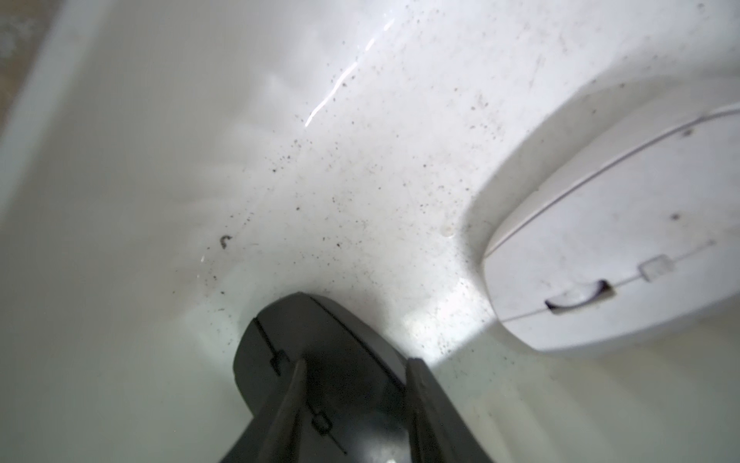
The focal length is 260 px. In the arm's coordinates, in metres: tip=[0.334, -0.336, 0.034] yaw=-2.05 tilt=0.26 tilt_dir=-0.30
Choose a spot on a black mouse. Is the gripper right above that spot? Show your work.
Black mouse: pixel (339, 352)
Where the gripper would land: (359, 371)
Error right in the picture ≈ -0.007 m
Error up in the picture ≈ 0.007 m
Picture right, in the arm's axes = (cos(yaw), sin(yaw)) = (cos(-2.05), sin(-2.05)) = (-0.461, -0.887)
Picture up, in the arm's axes = (-sin(yaw), cos(yaw)) = (0.887, -0.461)
Move = error right * picture right + error up * picture up = -0.007 * (-0.461, -0.887) + 0.007 * (0.887, -0.461) = (0.009, 0.003) m
Target = tip + move = (0.334, -0.336) + (0.009, 0.003) = (0.343, -0.333) m
Distance to move = sqrt(0.009^2 + 0.003^2) = 0.009 m
Lined up (within 0.02 m)? 0.009 < 0.02, so yes
